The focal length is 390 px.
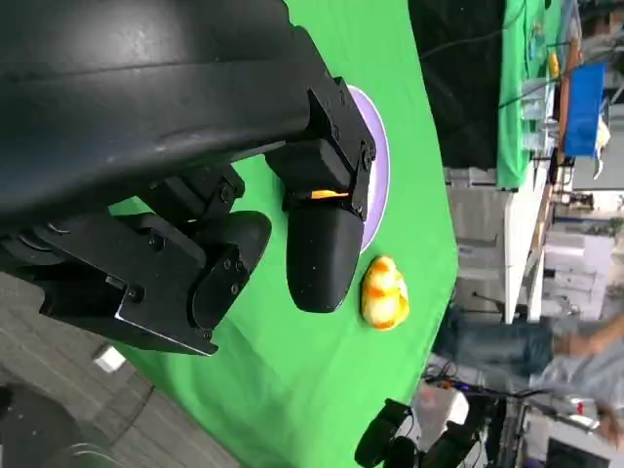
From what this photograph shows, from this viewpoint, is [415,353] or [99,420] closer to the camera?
[415,353]

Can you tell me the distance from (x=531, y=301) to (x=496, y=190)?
186.6 centimetres

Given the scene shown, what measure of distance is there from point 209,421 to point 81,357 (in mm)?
813

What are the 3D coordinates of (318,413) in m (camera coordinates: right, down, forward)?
(0.001, 0.217, 0.464)

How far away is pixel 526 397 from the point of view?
8.042ft

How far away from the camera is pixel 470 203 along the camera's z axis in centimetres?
134.9

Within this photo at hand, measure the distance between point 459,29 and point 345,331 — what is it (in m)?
0.779

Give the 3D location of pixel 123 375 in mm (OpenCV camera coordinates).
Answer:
(-533, 388, 1047)

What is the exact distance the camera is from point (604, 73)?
96.9 cm

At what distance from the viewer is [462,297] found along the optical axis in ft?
12.785

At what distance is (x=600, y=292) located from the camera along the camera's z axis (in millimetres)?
4652

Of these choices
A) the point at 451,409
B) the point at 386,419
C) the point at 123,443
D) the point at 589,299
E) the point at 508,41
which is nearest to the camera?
the point at 386,419

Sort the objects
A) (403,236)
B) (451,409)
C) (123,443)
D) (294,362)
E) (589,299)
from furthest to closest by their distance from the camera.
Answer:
(589,299)
(451,409)
(123,443)
(403,236)
(294,362)

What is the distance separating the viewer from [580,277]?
484.8 cm

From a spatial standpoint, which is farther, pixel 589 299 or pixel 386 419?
pixel 589 299

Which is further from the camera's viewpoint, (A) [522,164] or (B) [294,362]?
(A) [522,164]

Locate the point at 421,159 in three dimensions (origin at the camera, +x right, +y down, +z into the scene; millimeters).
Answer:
(184, -135, 679)

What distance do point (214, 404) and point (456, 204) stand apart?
1.234 m

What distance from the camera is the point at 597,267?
472.8cm

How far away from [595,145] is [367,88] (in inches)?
34.43

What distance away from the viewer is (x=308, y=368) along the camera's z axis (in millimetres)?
440

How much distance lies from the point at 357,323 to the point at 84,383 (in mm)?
821

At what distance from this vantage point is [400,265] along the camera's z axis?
2.088 feet
